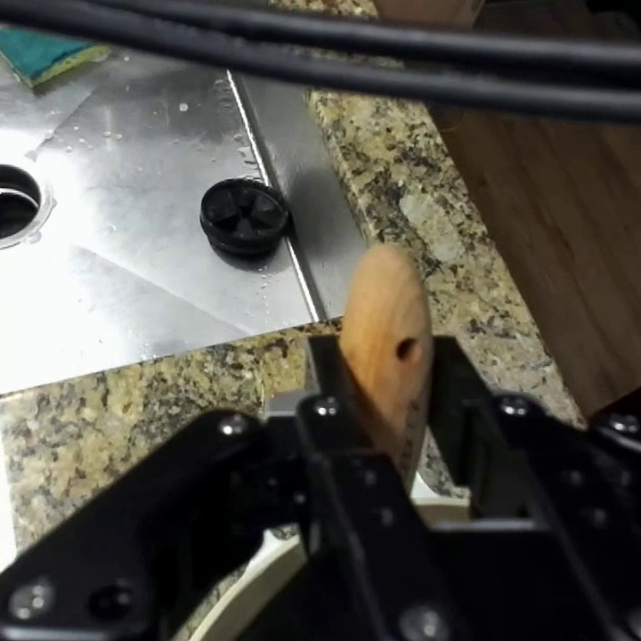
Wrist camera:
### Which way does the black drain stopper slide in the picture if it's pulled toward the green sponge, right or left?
left

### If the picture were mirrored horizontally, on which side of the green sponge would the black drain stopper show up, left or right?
left

